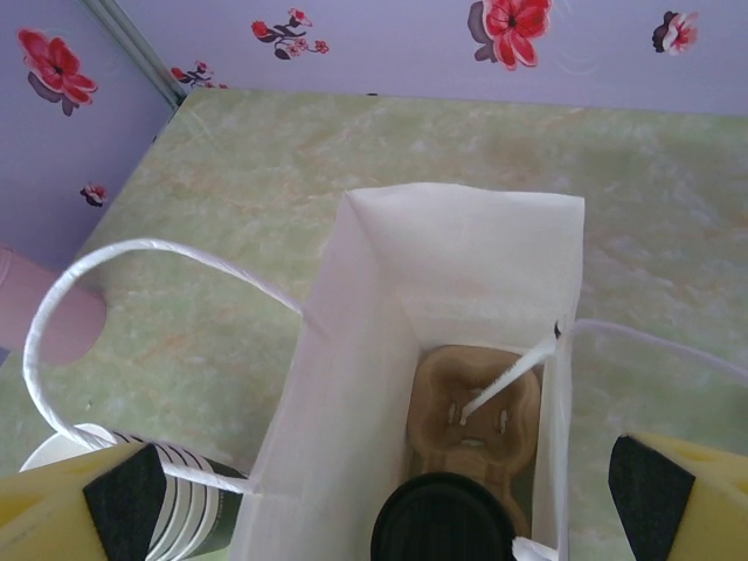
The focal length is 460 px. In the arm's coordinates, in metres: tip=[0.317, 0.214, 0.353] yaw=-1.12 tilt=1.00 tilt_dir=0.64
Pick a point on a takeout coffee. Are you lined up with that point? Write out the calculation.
Takeout coffee: at (444, 526)
Where the gripper would land if lowered vertically: (486, 516)
Offset right in the picture ~ -0.024 m
Offset up in the picture ~ -0.004 m
Picture right, in the arm's axes = (cos(yaw), sin(yaw)) = (cos(-1.12), sin(-1.12)) = (0.436, -0.900)
Picture up, in the arm's axes = (-sin(yaw), cos(yaw)) = (0.900, 0.436)
Move = offset right * picture right + offset up * picture up = -0.024 * (0.436, -0.900) + (-0.004) * (0.900, 0.436) = (-0.014, 0.020) m
Target = tip + move = (0.317, 0.214) + (-0.014, 0.020) = (0.303, 0.234) m
Distance to move = sqrt((-0.014)**2 + 0.020**2) = 0.024 m
Lined up (within 0.02 m)? 0.024 >= 0.02, so no
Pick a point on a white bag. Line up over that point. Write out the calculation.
White bag: at (456, 269)
Where the gripper would land if lowered vertically: (486, 516)
Offset right in the picture ~ 0.005 m, after correcting for the viewing angle (in raw pixels, the point is left of the landing spot)
Offset up in the picture ~ 0.133 m
Picture right, in the arm's axes = (cos(yaw), sin(yaw)) = (cos(-1.12), sin(-1.12)) = (0.436, -0.900)
Picture up, in the arm's axes = (-sin(yaw), cos(yaw)) = (0.900, 0.436)
Move = offset right * picture right + offset up * picture up = 0.005 * (0.436, -0.900) + 0.133 * (0.900, 0.436) = (0.122, 0.053) m
Target = tip + move = (0.317, 0.214) + (0.122, 0.053) = (0.439, 0.267) m
Distance to move = sqrt(0.122**2 + 0.053**2) = 0.133 m
Lined up before moving (within 0.02 m)? 0.133 >= 0.02, so no
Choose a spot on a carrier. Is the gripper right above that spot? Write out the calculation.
Carrier: at (473, 409)
Where the gripper would land if lowered vertically: (486, 516)
Offset right in the picture ~ -0.009 m
Offset up in the picture ~ 0.092 m
Picture right, in the arm's axes = (cos(yaw), sin(yaw)) = (cos(-1.12), sin(-1.12)) = (0.436, -0.900)
Picture up, in the arm's axes = (-sin(yaw), cos(yaw)) = (0.900, 0.436)
Move = offset right * picture right + offset up * picture up = -0.009 * (0.436, -0.900) + 0.092 * (0.900, 0.436) = (0.079, 0.048) m
Target = tip + move = (0.317, 0.214) + (0.079, 0.048) = (0.396, 0.262) m
Distance to move = sqrt(0.079**2 + 0.048**2) = 0.092 m
Lined up (within 0.02 m)? 0.092 >= 0.02, so no
